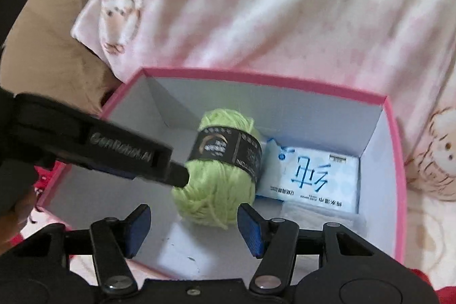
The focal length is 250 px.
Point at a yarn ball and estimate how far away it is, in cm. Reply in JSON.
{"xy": [219, 186], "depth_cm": 21.7}
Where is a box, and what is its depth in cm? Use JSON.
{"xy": [263, 78], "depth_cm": 23.5}
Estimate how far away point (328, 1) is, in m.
0.191
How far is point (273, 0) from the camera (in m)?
0.220
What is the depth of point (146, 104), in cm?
31.4
